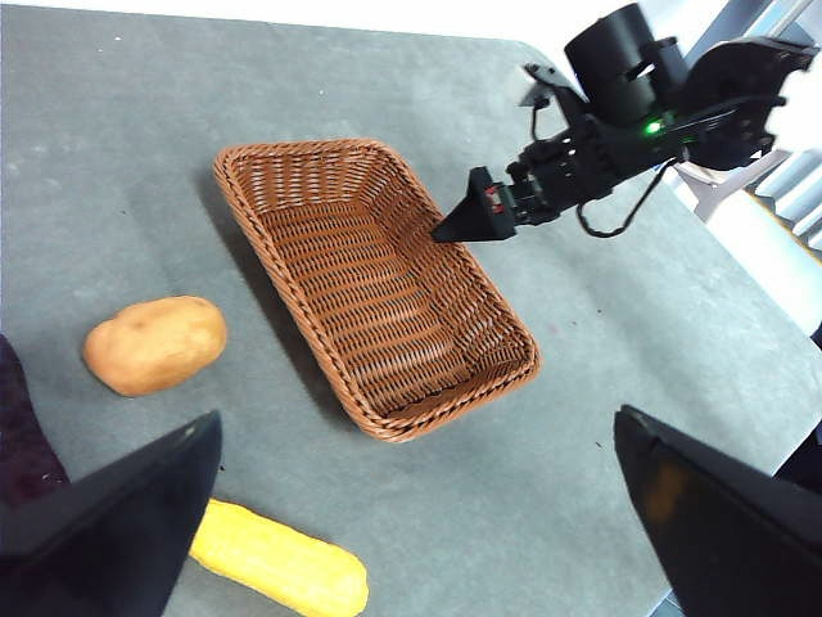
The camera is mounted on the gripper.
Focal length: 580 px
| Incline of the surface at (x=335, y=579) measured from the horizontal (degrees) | 1 |
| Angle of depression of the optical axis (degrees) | 45 |
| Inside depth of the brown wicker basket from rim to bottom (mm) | 58 |
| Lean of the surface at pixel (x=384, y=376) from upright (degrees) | 89 |
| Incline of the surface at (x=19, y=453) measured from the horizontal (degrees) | 4 |
